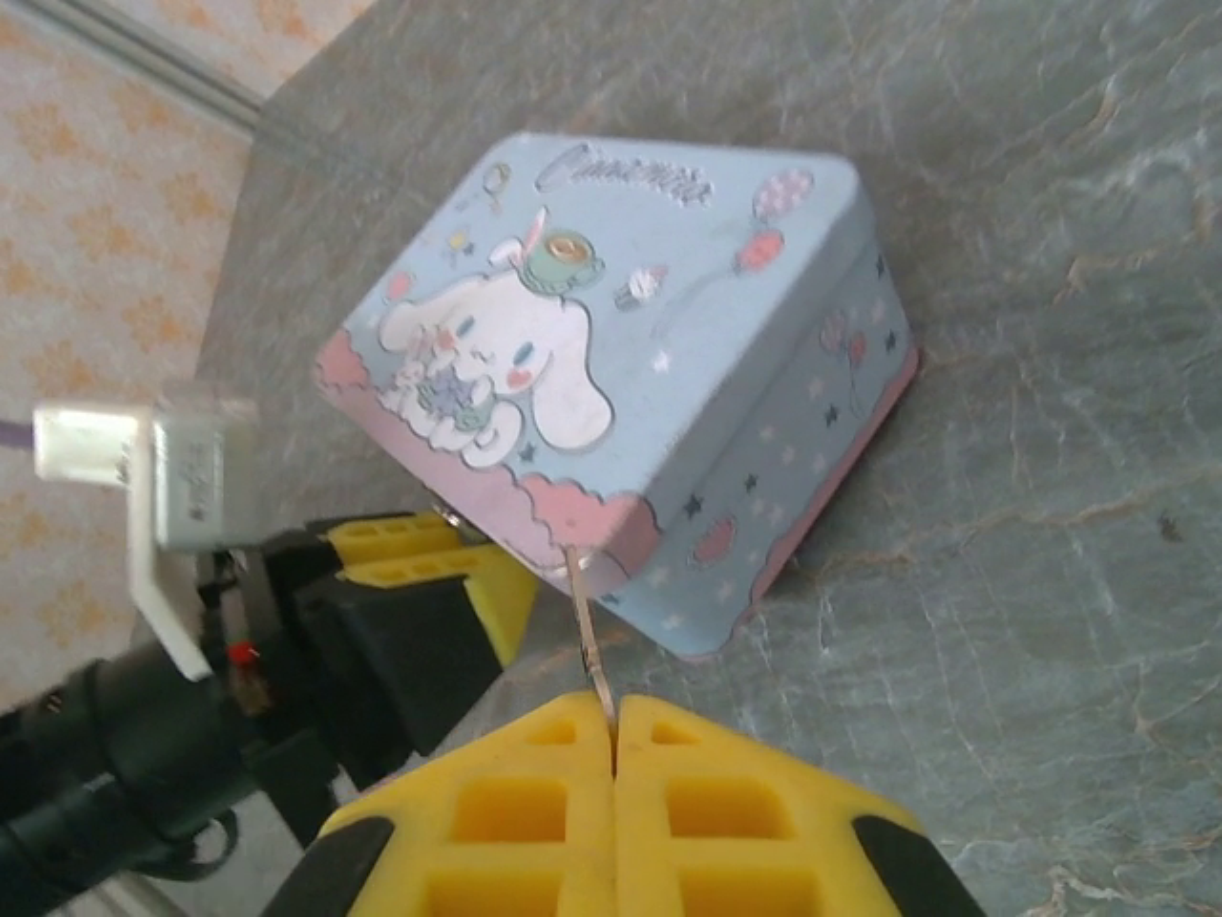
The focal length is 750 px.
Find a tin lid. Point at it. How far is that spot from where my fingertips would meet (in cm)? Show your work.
Where the fingertips would meet: pixel (621, 733), depth ≈ 9.3 cm
Tin lid: pixel (583, 325), depth ≈ 20.9 cm
Forward = object depth − fingertip depth = 20.9 − 9.3 = 11.6 cm
Right of the fingertips ≈ -1.0 cm
Down from the fingertips ≈ -7.1 cm
Distance = √(forward² + right² + down²) = √(11.6² + (-1.0)² + (-7.1)²) = 13.6 cm
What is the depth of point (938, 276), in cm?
24.0
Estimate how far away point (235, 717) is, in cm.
18.9
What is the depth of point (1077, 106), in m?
0.224
